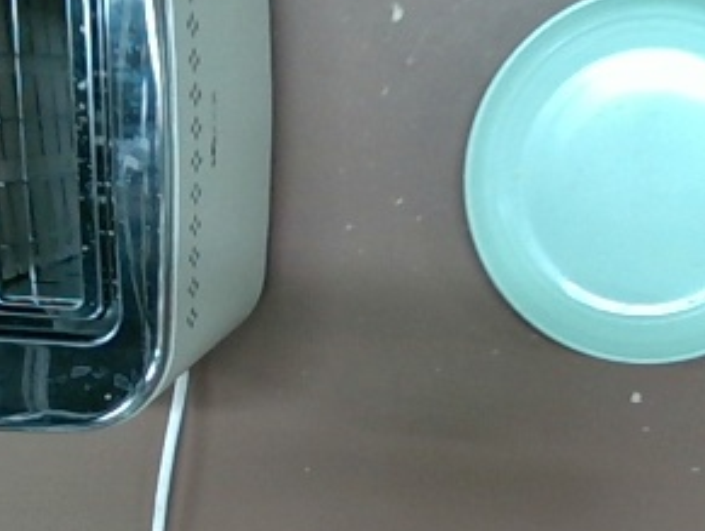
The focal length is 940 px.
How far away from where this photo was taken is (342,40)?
0.524m

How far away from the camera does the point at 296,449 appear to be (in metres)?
0.571

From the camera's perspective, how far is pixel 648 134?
501 millimetres

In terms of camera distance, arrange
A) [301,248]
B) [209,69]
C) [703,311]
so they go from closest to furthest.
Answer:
[209,69], [703,311], [301,248]

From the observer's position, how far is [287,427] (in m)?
0.569

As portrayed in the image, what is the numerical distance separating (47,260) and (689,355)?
32.9cm

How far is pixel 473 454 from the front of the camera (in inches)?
21.82

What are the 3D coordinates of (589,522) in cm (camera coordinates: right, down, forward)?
(14.5, 15.7, 55.1)

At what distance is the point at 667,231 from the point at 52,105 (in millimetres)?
316

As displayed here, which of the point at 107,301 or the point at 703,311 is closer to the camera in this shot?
the point at 107,301

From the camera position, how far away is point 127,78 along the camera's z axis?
0.358 meters

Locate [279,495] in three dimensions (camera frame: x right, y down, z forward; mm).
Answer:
(-45, 143, 578)

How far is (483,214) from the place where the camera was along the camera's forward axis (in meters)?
0.509

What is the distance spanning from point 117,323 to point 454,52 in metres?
0.243

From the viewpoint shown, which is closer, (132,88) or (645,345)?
(132,88)

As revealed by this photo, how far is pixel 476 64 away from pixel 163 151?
0.702 feet

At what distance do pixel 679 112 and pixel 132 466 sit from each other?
1.264 feet

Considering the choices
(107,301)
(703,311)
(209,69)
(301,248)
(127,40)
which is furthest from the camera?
(301,248)

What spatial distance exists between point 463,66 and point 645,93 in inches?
3.87

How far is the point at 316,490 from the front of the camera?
0.574 meters

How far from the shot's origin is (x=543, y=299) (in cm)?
51.7

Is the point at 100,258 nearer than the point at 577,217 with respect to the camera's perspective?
Yes

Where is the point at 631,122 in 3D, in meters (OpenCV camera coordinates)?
(0.150, -0.076, 0.501)
